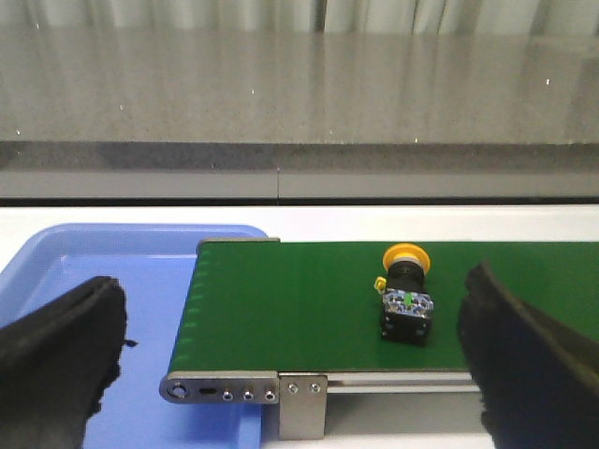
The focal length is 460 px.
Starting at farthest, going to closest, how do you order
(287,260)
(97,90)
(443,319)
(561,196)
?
(97,90)
(561,196)
(287,260)
(443,319)

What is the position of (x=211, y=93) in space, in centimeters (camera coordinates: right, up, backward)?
(-14.2, 17.8, -74.0)

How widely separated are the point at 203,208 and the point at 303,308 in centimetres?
30.1

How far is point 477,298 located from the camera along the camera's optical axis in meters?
0.10

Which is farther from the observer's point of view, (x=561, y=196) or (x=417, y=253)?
(x=561, y=196)

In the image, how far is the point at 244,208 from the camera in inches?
24.87

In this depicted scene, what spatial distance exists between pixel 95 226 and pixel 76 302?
0.48 metres

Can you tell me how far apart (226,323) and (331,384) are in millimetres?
92

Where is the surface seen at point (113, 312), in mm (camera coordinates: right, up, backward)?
(-37, -22, -92)

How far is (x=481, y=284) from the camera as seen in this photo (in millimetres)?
95

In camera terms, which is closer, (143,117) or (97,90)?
(143,117)

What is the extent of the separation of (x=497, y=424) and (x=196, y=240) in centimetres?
46.1

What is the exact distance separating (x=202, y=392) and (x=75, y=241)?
11.33 inches

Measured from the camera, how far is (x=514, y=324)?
82 millimetres

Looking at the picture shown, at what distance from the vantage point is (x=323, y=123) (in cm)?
64.1

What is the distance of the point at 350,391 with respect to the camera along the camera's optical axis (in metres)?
0.32

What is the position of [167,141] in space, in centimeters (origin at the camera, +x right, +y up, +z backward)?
(-16.7, 7.8, -57.8)

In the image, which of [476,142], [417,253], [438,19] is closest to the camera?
[417,253]

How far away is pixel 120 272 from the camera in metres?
0.50

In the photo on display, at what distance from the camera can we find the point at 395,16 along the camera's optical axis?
42.66 inches

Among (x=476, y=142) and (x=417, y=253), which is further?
(x=476, y=142)

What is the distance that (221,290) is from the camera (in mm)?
386
